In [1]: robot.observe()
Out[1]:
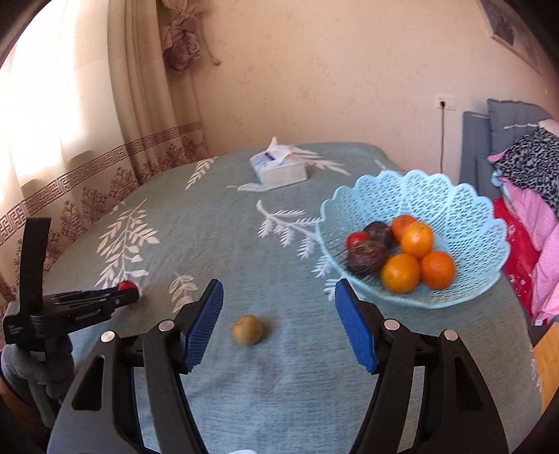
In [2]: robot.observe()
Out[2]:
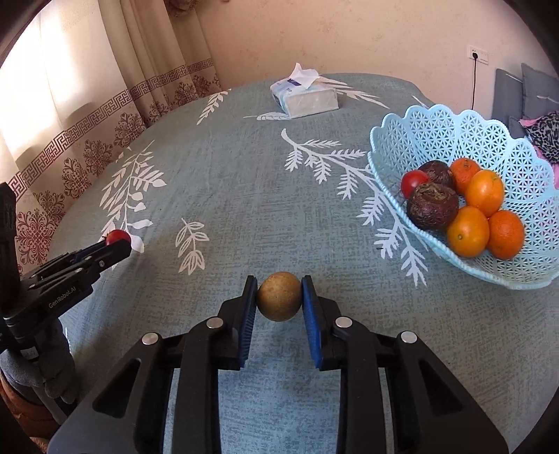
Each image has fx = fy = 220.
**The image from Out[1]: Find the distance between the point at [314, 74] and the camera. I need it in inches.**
37.1

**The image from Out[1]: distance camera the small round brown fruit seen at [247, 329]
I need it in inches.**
6.4

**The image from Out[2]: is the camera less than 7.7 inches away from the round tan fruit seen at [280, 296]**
Yep.

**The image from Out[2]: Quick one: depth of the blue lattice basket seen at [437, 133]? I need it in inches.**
6.9

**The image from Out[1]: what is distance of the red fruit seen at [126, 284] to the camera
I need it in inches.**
8.3

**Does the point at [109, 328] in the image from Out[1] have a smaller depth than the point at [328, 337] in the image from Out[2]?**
Nope.

